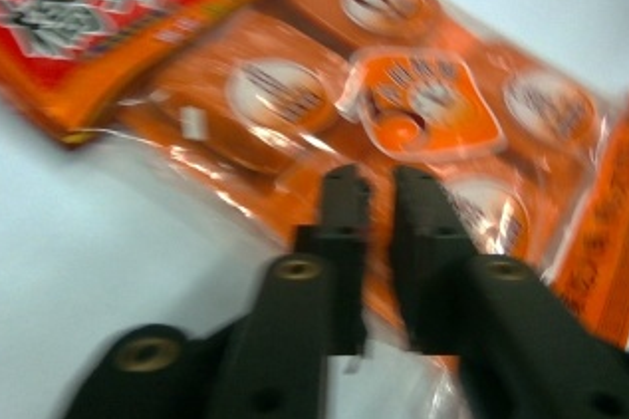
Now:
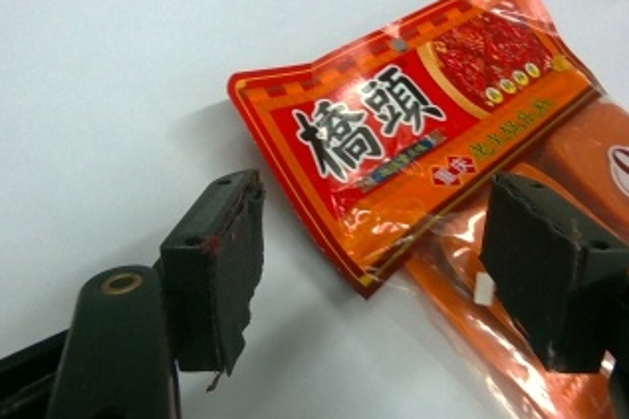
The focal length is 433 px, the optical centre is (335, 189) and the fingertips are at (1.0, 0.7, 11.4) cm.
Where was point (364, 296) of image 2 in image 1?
[66, 150]
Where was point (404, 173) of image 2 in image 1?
[128, 42]
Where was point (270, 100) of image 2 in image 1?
out of view
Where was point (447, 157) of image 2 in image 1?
[177, 21]
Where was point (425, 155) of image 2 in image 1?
[155, 24]
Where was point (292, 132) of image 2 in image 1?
out of view
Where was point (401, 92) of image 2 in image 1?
out of view
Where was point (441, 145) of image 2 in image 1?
[175, 13]
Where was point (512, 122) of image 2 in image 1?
out of view
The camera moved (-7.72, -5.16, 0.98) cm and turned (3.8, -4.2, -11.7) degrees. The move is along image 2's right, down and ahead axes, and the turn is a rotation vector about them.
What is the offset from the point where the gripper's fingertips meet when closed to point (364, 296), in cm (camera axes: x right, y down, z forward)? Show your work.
In image 1: (66, 150)
Lens distortion: small
Without the rotation = (66, 150) rotated by (-3.8, 4.2, 11.7) degrees = (120, 132)
Parallax in x = 120 − 364 = -244 px
Pixels from centre = 120 − 335 = -215 px
Depth = (focal length × move right − pixels from centre × move ahead) ÷ parallax = (433 × (-7.72) − (-215) × 0.98) ÷ (-244) = (-3342.76 − (-210.7)) ÷ (-244) = -3132.06 ÷ (-244) = 12.8 cm
Right of the camera = (x − centre x) × depth ÷ focal length = (364 − 335) × 12.8 ÷ 433 = 0.9 cm
Down from the camera = (y − centre y) × depth ÷ focal length = (296 − 189) × 12.8 ÷ 433 = 3.2 cm
Offset = (right, down, depth) − fingertips = (0.9, 3.2, 12.8) − (1.0, 0.7, 11.4) = (-0.1, 2.5, 1.4) cm
Is that point where the fingertips would close? no
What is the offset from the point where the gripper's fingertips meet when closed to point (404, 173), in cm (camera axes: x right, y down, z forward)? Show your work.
In image 1: (128, 42)
Lens distortion: small
Without the rotation = (128, 42) rotated by (-3.8, 4.2, 11.7) degrees = (199, 43)
Parallax in x = 199 − 404 = -205 px
Pixels from centre = 199 − 335 = -136 px
Depth = (focal length × move right − pixels from centre × move ahead) ÷ parallax = (433 × (-7.72) − (-136) × 0.98) ÷ (-205) = (-3342.76 − (-133.28)) ÷ (-205) = -3209.48 ÷ (-205) = 15.7 cm
Right of the camera = (x − centre x) × depth ÷ focal length = (404 − 335) × 15.7 ÷ 433 = 2.5 cm
Down from the camera = (y − centre y) × depth ÷ focal length = (173 − 189) × 15.7 ÷ 433 = -0.6 cm
Offset = (right, down, depth) − fingertips = (2.5, -0.6, 15.7) − (1.0, 0.7, 11.4) = (1.5, -1.3, 4.3) cm
Is that point where the fingertips would close? no
